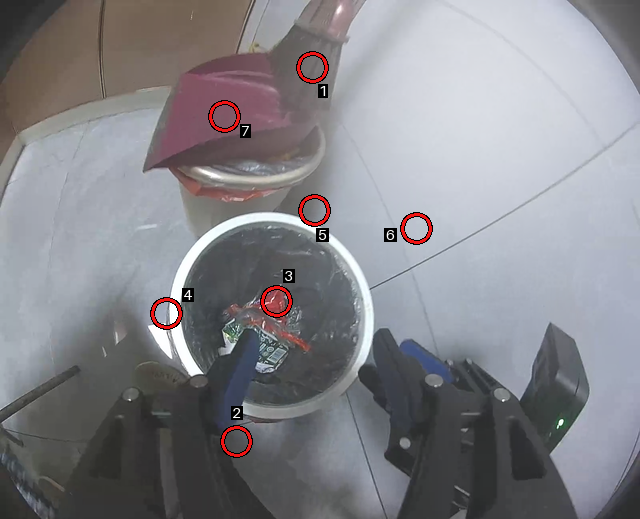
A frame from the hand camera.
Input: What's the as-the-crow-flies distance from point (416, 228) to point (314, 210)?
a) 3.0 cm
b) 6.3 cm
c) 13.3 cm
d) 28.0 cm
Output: d) 28.0 cm
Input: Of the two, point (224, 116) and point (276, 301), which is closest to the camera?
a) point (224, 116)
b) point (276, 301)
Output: a) point (224, 116)
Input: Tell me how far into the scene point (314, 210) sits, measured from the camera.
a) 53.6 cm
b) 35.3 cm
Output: a) 53.6 cm
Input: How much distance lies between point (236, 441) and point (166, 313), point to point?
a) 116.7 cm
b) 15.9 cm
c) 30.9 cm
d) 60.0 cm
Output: c) 30.9 cm
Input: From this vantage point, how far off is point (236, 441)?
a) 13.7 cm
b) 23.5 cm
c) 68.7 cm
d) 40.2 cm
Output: d) 40.2 cm
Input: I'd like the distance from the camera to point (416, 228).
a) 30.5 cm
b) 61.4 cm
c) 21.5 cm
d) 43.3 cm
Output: a) 30.5 cm
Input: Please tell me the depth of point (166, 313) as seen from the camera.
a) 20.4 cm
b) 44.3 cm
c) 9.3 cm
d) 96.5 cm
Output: b) 44.3 cm
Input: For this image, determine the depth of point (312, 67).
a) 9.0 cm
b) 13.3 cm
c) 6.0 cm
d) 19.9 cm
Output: d) 19.9 cm
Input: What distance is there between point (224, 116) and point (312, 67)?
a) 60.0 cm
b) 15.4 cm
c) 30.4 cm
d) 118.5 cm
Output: b) 15.4 cm
